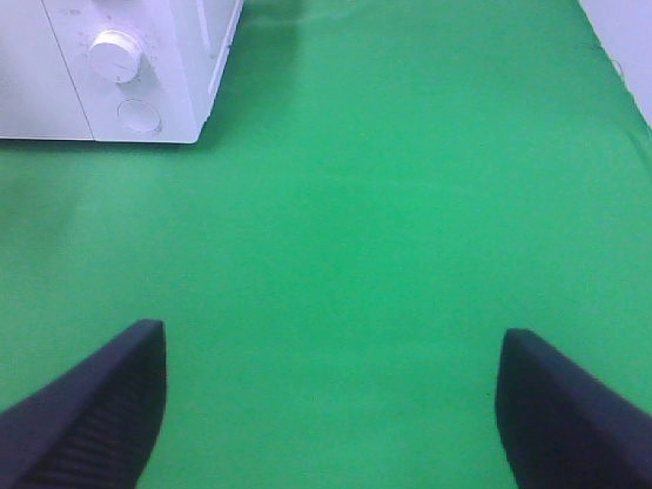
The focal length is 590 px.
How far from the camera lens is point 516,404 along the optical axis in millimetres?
113

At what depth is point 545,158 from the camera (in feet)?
1.754

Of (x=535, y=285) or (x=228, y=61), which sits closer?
(x=535, y=285)

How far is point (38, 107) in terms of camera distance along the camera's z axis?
50.8 centimetres

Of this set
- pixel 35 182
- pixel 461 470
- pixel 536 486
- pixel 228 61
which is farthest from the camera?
pixel 228 61

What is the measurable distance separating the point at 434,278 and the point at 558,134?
8.67 inches

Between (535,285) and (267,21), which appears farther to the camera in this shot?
(267,21)

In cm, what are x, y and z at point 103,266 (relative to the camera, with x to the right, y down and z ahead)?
(-17.1, 1.6, 46.0)

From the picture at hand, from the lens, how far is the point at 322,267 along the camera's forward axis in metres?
0.456

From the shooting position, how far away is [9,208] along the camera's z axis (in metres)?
0.500

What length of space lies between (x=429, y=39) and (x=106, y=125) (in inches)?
14.58

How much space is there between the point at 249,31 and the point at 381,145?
0.826 ft

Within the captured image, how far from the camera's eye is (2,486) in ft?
0.212

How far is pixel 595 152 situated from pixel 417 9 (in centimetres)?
29.9

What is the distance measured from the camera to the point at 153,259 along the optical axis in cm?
46.4

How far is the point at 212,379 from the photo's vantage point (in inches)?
15.69

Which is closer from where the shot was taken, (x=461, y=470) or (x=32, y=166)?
(x=461, y=470)

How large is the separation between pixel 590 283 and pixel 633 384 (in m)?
0.082

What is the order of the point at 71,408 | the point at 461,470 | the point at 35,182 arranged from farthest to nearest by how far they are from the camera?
the point at 35,182
the point at 461,470
the point at 71,408

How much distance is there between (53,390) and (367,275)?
0.367m

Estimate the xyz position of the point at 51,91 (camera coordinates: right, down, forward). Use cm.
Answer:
(-22.9, -12.8, 49.4)

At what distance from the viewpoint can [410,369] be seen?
1.313 feet

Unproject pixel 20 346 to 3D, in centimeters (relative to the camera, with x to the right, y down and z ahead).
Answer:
(-21.0, 6.9, 41.7)
